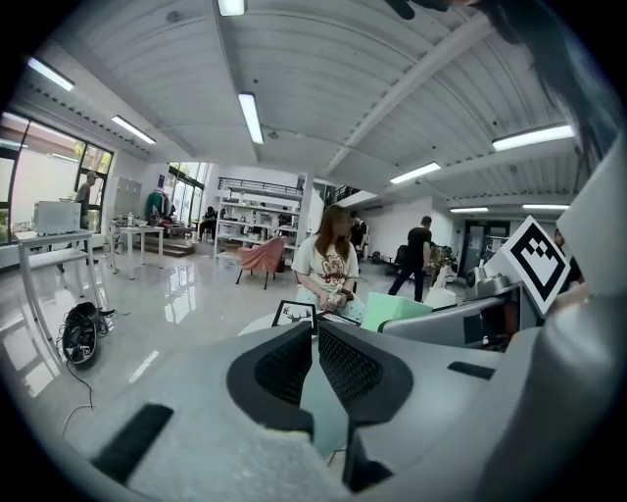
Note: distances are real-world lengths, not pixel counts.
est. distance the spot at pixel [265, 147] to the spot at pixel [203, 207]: 330.5 centimetres.
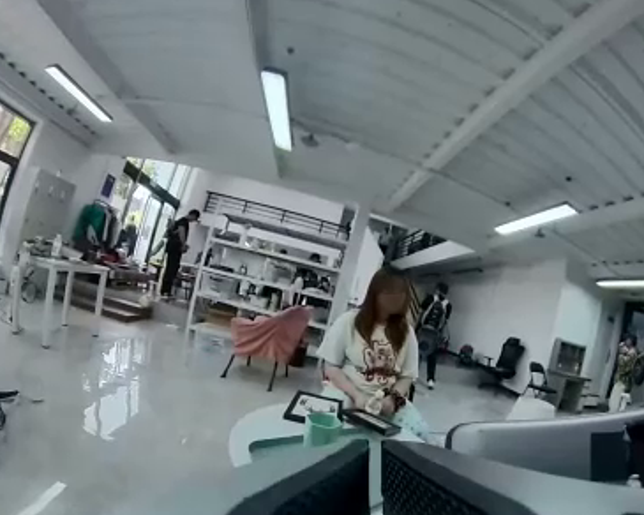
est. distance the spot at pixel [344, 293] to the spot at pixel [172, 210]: 431.3 centimetres.
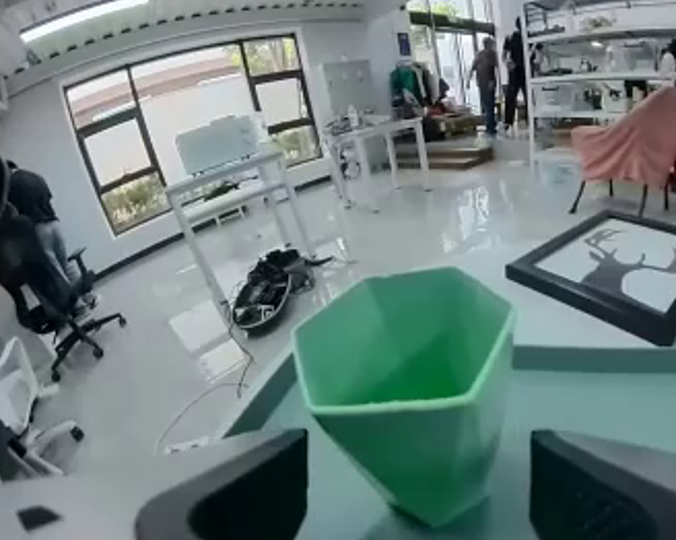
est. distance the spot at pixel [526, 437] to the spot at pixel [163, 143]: 512.3 centimetres.
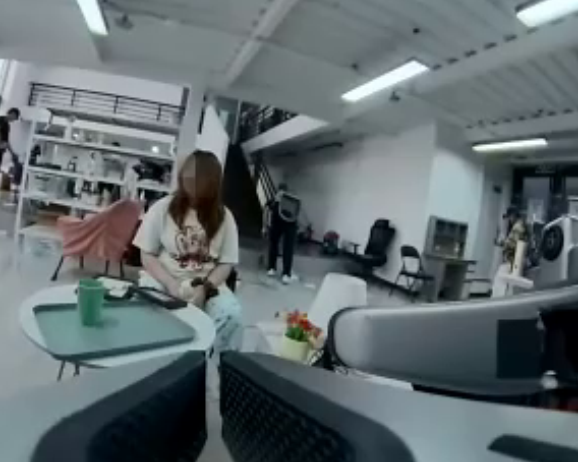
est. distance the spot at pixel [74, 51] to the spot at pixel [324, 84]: 366.4 centimetres.
